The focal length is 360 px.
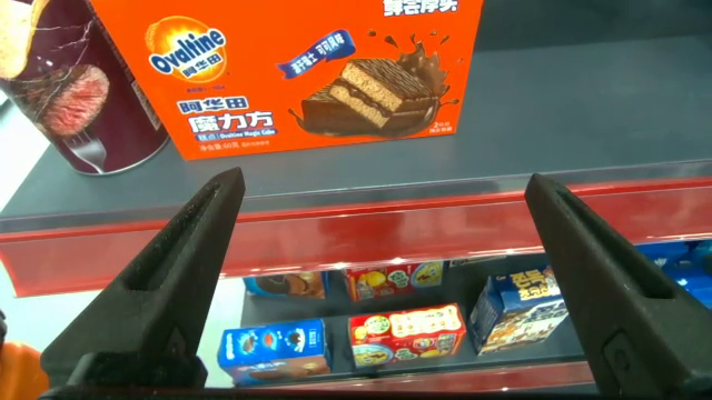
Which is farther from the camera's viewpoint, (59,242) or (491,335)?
(491,335)

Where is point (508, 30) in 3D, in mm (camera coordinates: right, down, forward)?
(125, -142, 294)

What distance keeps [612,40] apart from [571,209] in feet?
0.872

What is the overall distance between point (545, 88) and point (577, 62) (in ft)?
0.148

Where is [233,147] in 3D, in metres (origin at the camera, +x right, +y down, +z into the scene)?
(-0.073, -0.035, 0.217)

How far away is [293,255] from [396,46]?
12.3 centimetres

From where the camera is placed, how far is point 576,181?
0.659 ft

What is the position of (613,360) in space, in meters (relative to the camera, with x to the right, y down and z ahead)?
(0.059, 0.036, 0.082)

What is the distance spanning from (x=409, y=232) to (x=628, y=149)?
0.136 meters

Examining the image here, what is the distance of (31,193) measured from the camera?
0.211 m

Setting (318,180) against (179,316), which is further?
(318,180)

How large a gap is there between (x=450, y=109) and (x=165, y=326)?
181 mm

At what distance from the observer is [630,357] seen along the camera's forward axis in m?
0.077

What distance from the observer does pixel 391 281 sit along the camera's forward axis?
542 mm

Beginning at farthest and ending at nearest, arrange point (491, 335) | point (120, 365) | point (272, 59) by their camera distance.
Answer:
1. point (491, 335)
2. point (272, 59)
3. point (120, 365)

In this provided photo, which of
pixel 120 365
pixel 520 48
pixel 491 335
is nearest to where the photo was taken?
pixel 120 365

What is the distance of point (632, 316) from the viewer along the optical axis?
7.6 centimetres

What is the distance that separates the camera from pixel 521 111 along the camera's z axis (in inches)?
9.30

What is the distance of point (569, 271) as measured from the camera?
0.101 metres

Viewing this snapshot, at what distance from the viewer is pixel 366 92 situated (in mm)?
195

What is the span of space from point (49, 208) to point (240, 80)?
0.133 m

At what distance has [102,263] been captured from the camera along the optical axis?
20.6cm

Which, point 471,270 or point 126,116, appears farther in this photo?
point 471,270
